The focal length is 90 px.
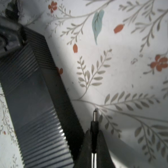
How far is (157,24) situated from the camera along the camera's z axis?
73 millimetres

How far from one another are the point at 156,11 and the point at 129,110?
0.280ft

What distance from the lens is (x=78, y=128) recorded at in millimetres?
101

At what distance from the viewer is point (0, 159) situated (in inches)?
6.99

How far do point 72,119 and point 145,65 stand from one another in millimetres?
86

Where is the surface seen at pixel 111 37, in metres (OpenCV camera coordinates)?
(0.028, -0.044, 0.091)

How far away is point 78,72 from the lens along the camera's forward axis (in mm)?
109

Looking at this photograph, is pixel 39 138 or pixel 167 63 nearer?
pixel 167 63

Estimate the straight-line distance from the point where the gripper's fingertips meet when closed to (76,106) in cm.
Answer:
3.4

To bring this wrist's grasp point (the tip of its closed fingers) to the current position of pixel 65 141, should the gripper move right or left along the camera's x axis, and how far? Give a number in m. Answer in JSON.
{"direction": "left", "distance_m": 0.025}

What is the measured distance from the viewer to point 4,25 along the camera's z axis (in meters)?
0.109

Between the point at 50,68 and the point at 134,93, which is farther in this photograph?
the point at 50,68

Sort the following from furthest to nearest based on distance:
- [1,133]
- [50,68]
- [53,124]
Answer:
[1,133] > [50,68] > [53,124]

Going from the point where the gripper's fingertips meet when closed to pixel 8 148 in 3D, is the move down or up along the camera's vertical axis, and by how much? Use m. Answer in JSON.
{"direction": "down", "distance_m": 0.047}

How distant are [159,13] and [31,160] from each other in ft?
0.564

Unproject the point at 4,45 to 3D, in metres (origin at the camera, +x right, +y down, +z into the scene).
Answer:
(-0.075, -0.035, 0.099)

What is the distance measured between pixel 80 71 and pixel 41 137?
0.071 m

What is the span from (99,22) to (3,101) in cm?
18.9

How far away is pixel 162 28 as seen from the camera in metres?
0.071

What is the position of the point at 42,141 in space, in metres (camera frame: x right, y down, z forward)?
(-0.037, 0.049, 0.093)

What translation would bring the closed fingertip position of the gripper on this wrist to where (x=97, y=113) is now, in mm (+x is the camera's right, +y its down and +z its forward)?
(5, -20, 4)

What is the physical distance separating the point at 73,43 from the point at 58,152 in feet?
0.338

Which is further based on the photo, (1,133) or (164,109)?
(1,133)

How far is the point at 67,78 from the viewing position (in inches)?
4.55

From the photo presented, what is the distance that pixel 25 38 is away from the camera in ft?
0.346

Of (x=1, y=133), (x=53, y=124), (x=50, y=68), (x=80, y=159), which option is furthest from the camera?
(x=1, y=133)

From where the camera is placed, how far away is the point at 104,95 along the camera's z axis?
0.311ft
